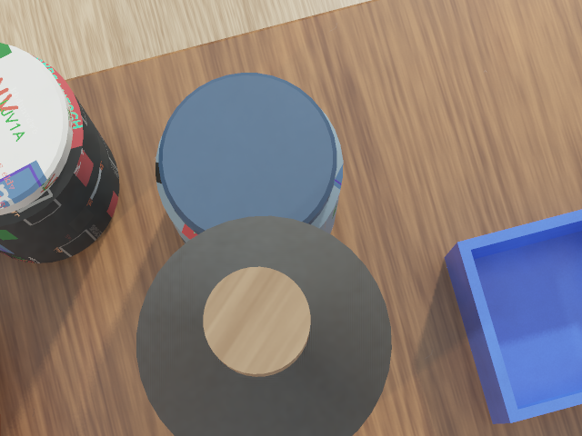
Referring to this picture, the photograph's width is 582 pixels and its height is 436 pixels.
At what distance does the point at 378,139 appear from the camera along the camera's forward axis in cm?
66.0

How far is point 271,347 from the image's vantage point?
32.9 cm

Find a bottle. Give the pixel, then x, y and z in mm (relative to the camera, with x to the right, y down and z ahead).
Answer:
(264, 333), at (-7, 32, 330)

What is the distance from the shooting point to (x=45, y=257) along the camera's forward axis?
624 millimetres

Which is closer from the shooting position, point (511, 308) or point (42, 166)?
point (42, 166)

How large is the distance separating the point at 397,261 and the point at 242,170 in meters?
0.143

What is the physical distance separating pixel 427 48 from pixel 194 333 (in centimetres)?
34.9

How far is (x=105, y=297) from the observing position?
25.37 inches

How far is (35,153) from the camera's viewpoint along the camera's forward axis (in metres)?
0.516

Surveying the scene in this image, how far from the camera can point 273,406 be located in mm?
366

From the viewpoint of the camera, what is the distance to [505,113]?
0.662m

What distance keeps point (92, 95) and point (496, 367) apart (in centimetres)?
26.8

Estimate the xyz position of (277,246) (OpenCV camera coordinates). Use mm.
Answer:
(-4, 9, 386)

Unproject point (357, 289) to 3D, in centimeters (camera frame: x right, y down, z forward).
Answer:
(2.2, 2.4, 39.5)

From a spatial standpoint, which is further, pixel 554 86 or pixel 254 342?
pixel 554 86

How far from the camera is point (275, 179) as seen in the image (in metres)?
0.538

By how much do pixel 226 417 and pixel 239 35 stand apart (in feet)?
1.118
